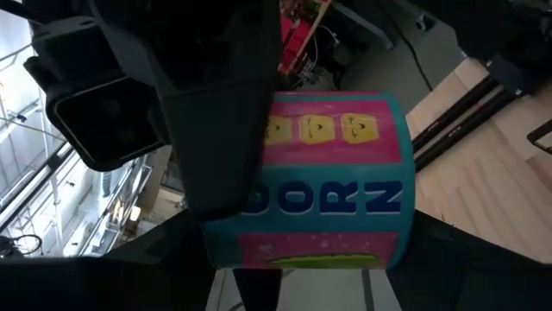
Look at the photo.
[request] What depth does the camera see the corn can @ <297, 194> at?
[reply] roughly 0.073 meters
[request] What's the as-the-crow-flies distance from the point at <482, 114> to the corn can @ <297, 194>?
[reply] roughly 0.615 meters
[request] Would you say the point at <383, 47> is behind the point at <55, 106>, depth-wise, from the camera's view?
[reply] yep
[request] Is the point at <511, 145> less than 0.4 meters out from the lens?
[reply] nope
